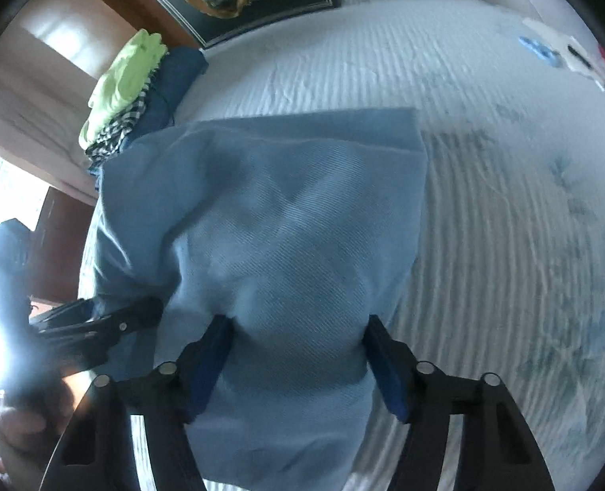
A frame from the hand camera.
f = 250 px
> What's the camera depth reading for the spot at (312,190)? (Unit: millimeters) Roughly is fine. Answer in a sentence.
Along the camera's viewing axis, the spot at (312,190) is 115mm out.
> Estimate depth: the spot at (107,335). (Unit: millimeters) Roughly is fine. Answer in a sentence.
Judging by eye, the spot at (107,335) is 118mm from the camera.
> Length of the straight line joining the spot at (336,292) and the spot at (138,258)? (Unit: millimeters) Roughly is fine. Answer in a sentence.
The spot at (336,292) and the spot at (138,258) are 127mm apart.
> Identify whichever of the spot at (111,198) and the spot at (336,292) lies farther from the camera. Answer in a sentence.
Of the pair the spot at (111,198) and the spot at (336,292), the one farther out is the spot at (111,198).
